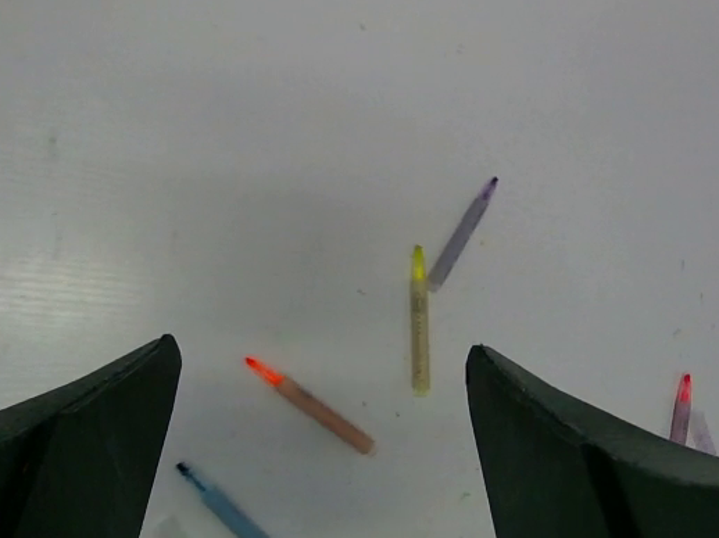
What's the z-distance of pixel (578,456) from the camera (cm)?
Roughly 8.0 centimeters.
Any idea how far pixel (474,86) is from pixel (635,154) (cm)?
Roughly 17.0 centimeters.
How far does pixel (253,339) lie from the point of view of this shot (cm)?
Roughly 34.1 centimeters.
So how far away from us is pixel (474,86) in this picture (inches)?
Roughly 17.0 inches.
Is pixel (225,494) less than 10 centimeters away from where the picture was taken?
No.
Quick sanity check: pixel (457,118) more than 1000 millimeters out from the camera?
No.
